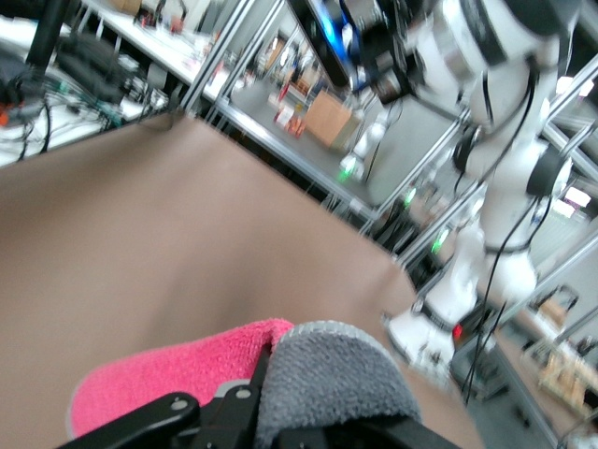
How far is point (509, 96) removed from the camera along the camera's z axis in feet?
1.91

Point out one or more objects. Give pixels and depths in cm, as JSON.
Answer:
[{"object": "towel", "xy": [169, 379], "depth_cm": 18.6}]

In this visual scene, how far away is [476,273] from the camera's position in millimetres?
1067

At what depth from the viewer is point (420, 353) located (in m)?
1.16

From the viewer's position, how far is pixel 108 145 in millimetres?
885

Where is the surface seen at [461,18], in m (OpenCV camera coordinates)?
(0.155, -0.204, 0.349)

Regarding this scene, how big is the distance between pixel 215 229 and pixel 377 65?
1.996 ft

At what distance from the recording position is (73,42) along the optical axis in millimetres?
1065

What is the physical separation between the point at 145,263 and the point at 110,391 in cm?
49.9

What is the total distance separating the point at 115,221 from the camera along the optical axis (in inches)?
26.97

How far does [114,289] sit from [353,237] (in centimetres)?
116.5

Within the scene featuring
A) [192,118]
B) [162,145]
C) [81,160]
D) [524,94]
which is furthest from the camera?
[192,118]

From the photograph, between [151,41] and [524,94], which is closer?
[524,94]

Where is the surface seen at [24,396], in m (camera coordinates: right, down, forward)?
(-0.293, 0.177, 0.381)

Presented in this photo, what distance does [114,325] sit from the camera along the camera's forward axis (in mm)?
513

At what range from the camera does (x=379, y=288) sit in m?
1.30

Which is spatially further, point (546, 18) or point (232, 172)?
point (232, 172)

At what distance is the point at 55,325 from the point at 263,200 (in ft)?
2.78
